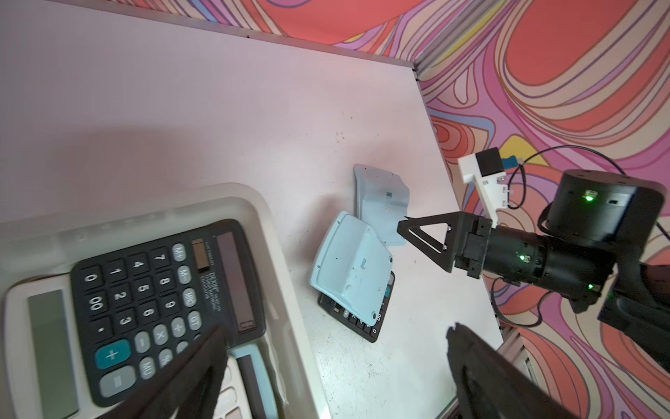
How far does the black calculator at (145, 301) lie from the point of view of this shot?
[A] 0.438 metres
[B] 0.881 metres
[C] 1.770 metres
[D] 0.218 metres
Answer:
[D] 0.218 metres
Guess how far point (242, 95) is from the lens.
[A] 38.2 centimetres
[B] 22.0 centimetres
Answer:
[A] 38.2 centimetres
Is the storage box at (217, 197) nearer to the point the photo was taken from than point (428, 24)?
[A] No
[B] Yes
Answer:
[B] Yes
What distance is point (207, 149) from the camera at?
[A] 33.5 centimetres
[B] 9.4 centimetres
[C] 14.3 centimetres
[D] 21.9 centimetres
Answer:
[A] 33.5 centimetres
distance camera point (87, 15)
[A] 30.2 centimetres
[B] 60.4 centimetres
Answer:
[A] 30.2 centimetres
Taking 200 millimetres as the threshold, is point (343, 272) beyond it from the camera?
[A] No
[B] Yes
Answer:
[B] Yes
